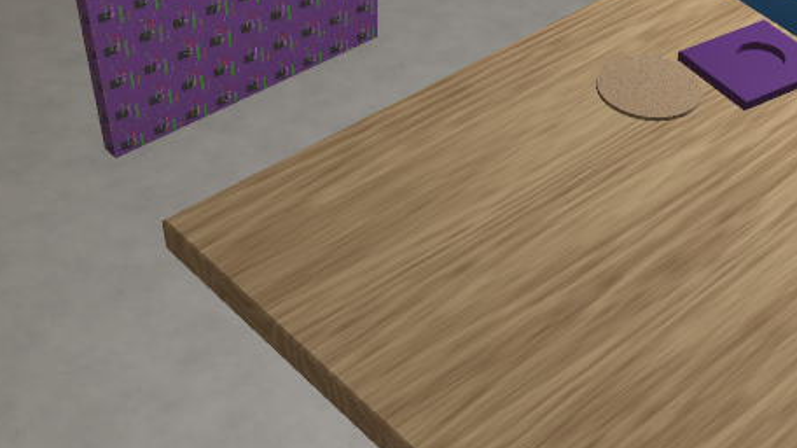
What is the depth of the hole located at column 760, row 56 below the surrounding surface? 0.008 metres.
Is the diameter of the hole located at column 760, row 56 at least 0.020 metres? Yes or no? Yes.
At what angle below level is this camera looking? 42°.
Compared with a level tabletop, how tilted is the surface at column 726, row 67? 0°.
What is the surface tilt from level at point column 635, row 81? 0°.
